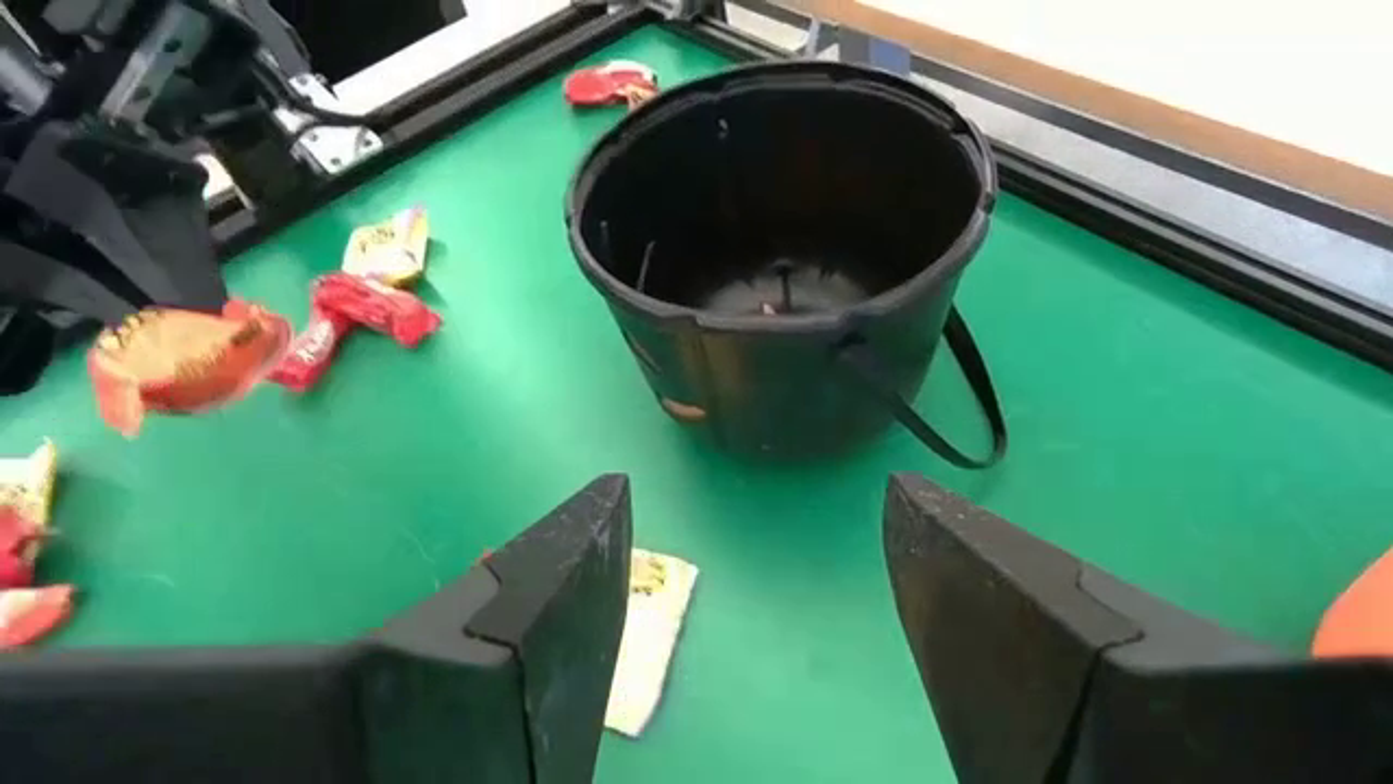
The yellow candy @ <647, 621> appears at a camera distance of 32 centimetres.
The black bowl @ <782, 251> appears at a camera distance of 42 centimetres.
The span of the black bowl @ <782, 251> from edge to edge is 15 centimetres.
